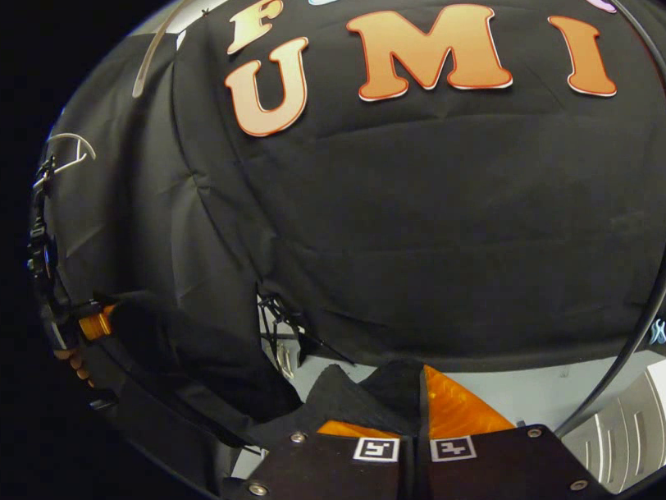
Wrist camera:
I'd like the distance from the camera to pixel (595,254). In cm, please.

Roughly 47.5 centimetres.

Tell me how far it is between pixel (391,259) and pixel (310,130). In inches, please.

Estimated: 19.1 inches.

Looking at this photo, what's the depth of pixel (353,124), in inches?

That's 23.4 inches.

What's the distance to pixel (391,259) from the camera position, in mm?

Approximately 761 millimetres.

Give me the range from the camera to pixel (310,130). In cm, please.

It's 65.0 centimetres away.

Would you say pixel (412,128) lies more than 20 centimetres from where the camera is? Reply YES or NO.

YES

